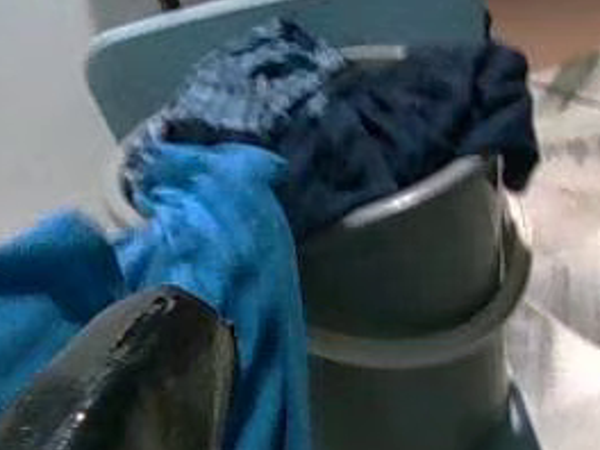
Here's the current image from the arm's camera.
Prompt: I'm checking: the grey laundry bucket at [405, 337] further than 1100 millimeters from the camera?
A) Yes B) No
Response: B)

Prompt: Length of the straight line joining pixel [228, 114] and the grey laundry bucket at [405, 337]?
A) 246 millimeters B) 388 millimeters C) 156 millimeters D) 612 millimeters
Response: A)

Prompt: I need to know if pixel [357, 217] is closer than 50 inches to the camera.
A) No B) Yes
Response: B)

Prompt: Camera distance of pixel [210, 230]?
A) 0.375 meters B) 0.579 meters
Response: B)

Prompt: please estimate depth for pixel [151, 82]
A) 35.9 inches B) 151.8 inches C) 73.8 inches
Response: A)

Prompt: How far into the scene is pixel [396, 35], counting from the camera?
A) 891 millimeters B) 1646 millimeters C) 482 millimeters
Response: A)

